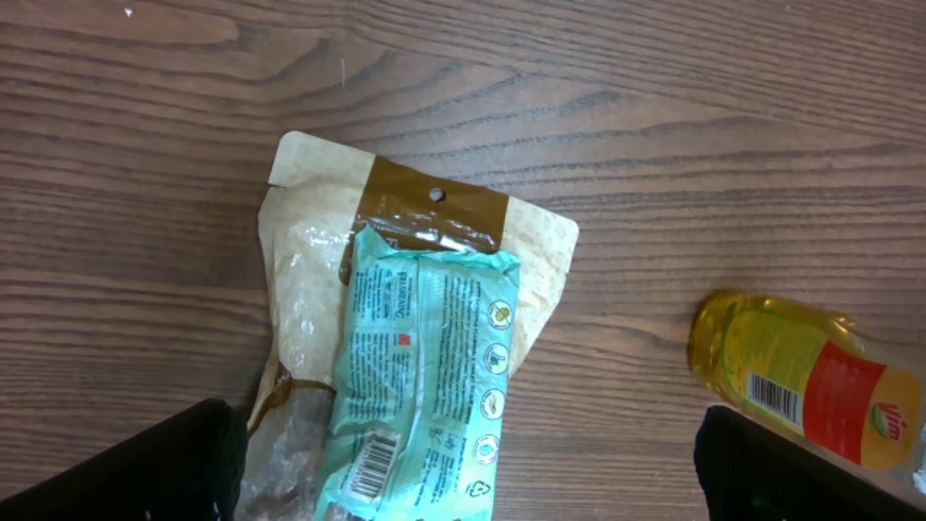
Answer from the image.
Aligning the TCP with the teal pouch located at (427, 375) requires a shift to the left.
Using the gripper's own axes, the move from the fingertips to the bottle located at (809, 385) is 151 millimeters to the right, 65 millimeters down and 88 millimeters forward.
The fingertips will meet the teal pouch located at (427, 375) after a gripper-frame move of 15 millimeters to the left, 60 millimeters down and 88 millimeters forward.
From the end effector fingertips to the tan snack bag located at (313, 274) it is 134 millimeters.
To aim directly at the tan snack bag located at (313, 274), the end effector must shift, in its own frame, down.
